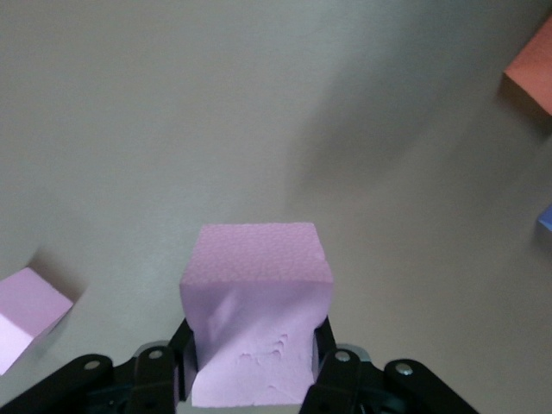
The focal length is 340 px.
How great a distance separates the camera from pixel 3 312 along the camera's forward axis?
0.307m

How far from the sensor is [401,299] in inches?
13.64

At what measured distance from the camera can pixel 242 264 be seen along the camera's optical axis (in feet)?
0.458

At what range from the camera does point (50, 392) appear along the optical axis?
93 mm

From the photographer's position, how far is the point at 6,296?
12.60 inches

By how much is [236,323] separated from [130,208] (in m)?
0.244

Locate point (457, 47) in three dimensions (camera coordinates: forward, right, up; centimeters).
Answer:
(28.4, 15.3, 14.0)

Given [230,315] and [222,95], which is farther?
[222,95]

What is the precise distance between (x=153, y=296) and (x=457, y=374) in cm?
34.5

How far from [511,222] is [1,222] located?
1.691ft

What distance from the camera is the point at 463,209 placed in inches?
12.56

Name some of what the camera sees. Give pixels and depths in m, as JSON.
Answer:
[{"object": "pink block", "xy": [257, 292], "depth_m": 0.132}]

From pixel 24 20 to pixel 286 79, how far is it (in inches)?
9.36

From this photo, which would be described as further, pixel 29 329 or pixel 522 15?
pixel 29 329

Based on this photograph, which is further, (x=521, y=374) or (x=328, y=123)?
(x=521, y=374)

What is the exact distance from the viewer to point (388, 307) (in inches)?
13.75

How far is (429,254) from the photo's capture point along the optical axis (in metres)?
0.332

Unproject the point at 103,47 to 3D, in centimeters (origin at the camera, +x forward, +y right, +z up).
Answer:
(29.7, -15.7, 14.7)
